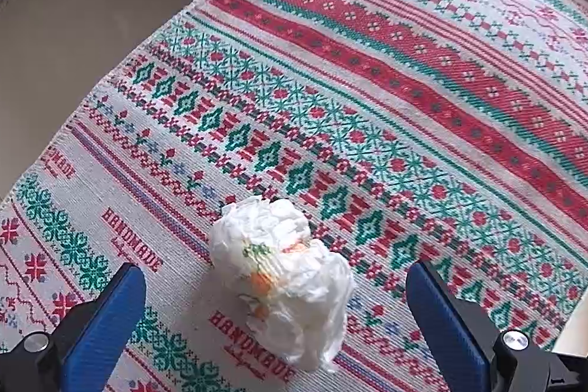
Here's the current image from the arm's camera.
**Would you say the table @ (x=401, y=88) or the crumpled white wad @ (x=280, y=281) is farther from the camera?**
It's the table.

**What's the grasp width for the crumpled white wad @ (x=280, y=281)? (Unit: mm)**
That'd be about 34 millimetres.

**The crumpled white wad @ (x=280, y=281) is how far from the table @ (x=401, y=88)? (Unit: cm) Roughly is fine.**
About 11 centimetres, straight-line.

